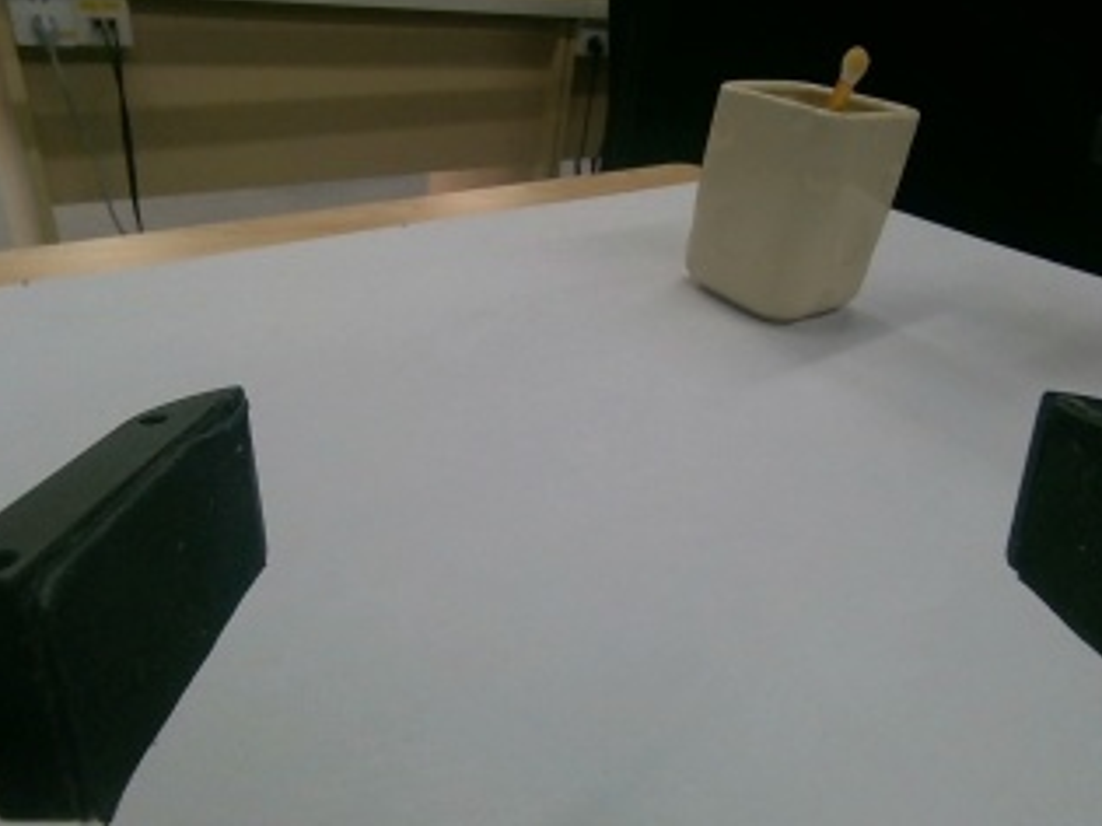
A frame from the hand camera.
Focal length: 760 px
**Question:** Could a parallel gripper set to 50 mm close around the cream square cup? (yes/no)
**Answer:** No

**Question:** From where this photo was taken, how far away is the cream square cup? A rough figure will do.
**Answer:** It's 359 mm away.

